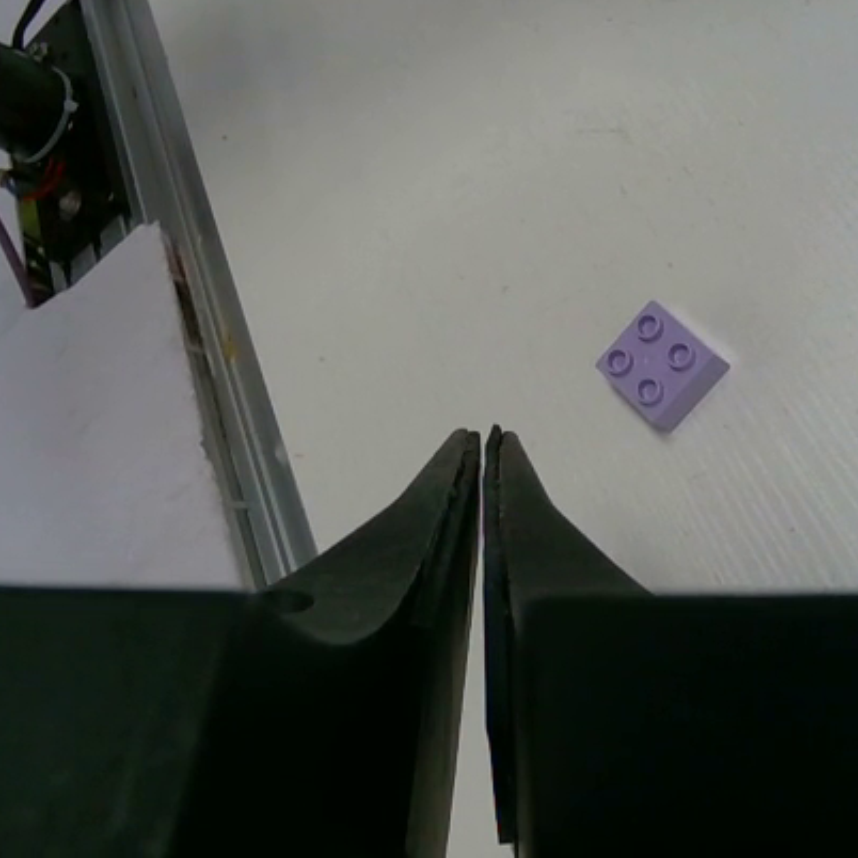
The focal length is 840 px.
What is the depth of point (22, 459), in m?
0.502
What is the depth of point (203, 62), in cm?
50.2
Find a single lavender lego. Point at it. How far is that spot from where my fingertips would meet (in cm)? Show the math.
Where the fingertips would meet: at (483, 451), depth ≈ 14.9 cm
Single lavender lego: at (660, 363), depth ≈ 28.6 cm
Ahead = object depth - fingertip depth = 28.6 - 14.9 = 13.7 cm
Right of the fingertips ≈ 5.5 cm
Down from the fingertips ≈ -1.5 cm
Total distance = sqrt(ahead^2 + right^2 + down^2) = sqrt(13.7^2 + 5.5^2 + (-1.5)^2) = 14.8 cm
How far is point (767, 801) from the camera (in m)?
0.028
